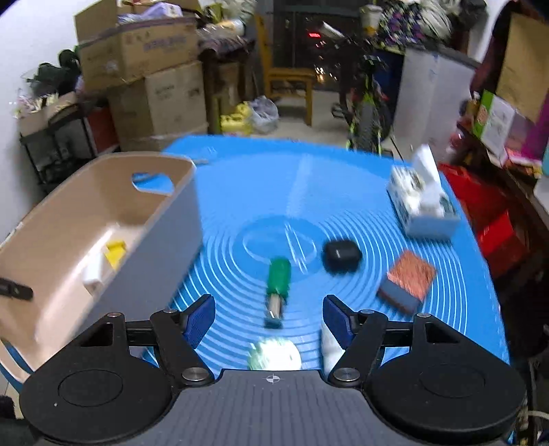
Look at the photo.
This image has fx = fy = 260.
Input: How much farther from the viewer is the blue mat at <343, 185> than the tissue box at <420, 202>?
Output: approx. 12.3 centimetres
Input: depth from camera for the black case at <341, 256>
Output: approx. 30.3 centimetres
Input: What's the z-distance of the copper-topped sponge block at <407, 280> from the camera?
Output: approx. 25.9 centimetres
Input: What's the as-the-crow-flies distance from the blue mat at <343, 185> to the tissue box at <420, 202>?
Output: approx. 15.8 centimetres
Input: Please compute the straight-line distance between the spot at <278, 402> and the bin at <102, 220>.
Output: approx. 41.0 centimetres
